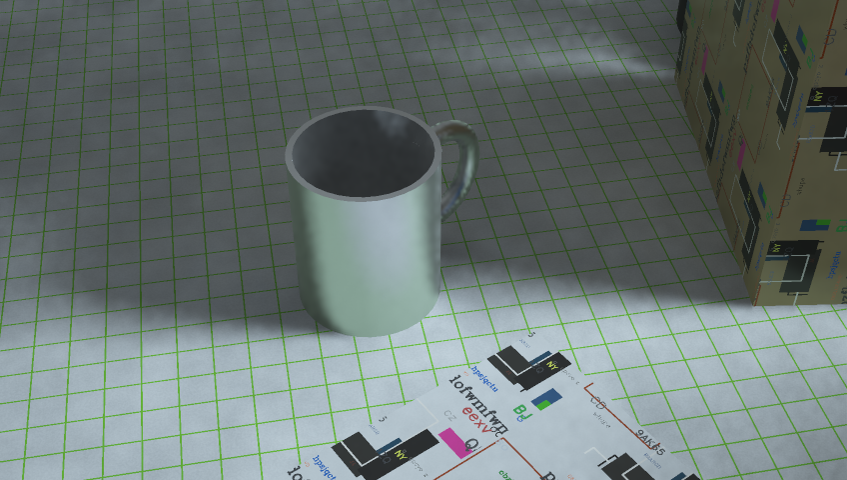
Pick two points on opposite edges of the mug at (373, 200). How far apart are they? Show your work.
True span ≈ 10.5 cm
Edges: (350, 335), (390, 108)
Apparent span = √((390 − 350)² + (335 − 108)²) = 230 px
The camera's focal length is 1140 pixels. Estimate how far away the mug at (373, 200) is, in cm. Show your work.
Distance = focal length × true span / apparent span = 1140 × 10.5 / 230 = 52.0 cm
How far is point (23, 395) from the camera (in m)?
0.50
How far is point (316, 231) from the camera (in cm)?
49.2
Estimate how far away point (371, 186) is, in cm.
55.0
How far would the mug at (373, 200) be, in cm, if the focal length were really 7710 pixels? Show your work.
Distance = focal length × true span / apparent span = 7710 × 10.5 / 230 = 352.0 cm
